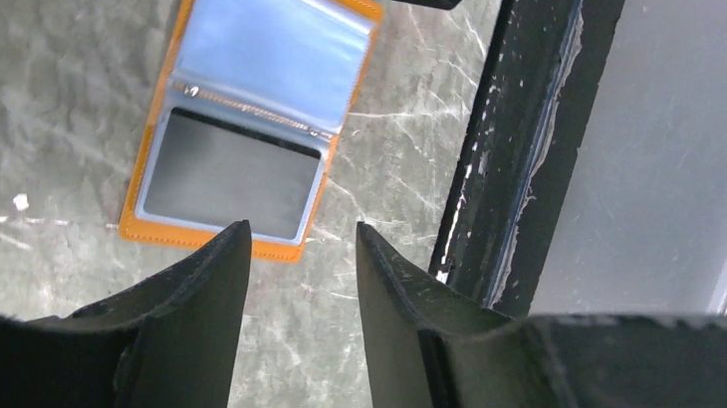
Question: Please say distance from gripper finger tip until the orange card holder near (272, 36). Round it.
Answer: The orange card holder near (272, 36) sits 4 in from the gripper's fingertips.

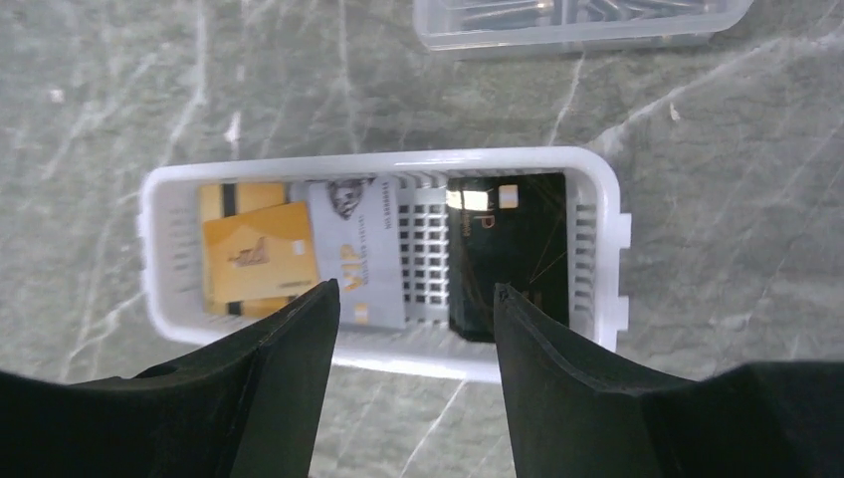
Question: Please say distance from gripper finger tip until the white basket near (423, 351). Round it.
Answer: The white basket near (423, 351) sits 3 in from the gripper's fingertips.

